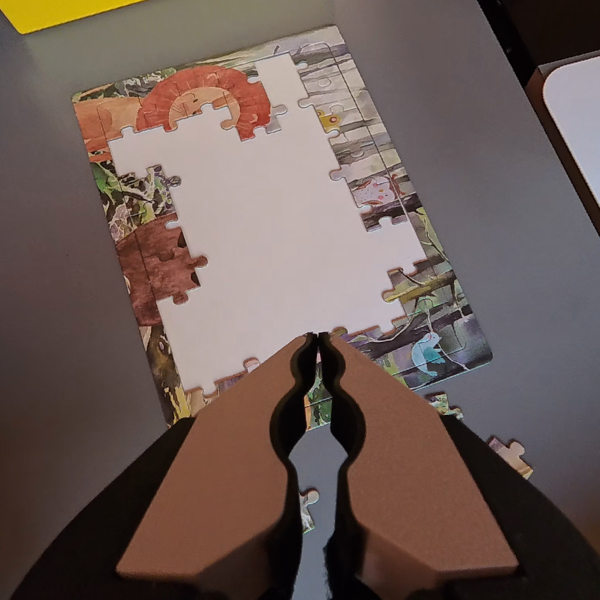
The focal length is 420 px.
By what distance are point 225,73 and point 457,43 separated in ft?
0.616

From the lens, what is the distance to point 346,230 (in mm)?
309

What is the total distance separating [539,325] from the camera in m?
0.277

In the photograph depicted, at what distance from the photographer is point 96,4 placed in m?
0.384

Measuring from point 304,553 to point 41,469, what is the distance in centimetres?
17.0

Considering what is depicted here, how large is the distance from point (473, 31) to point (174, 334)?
1.120 feet

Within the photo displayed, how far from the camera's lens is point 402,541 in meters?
0.061

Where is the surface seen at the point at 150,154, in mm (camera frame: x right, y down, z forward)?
(-108, -101, 339)

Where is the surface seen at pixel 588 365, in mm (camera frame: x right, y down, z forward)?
(194, 45, 264)

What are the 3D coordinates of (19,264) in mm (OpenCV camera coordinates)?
(-191, -20, 306)

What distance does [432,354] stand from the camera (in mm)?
271

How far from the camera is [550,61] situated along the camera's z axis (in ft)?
1.197

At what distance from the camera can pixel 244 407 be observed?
0.097m

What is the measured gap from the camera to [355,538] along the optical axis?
6.4 cm

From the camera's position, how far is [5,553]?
0.232m

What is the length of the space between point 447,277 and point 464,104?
0.147 m
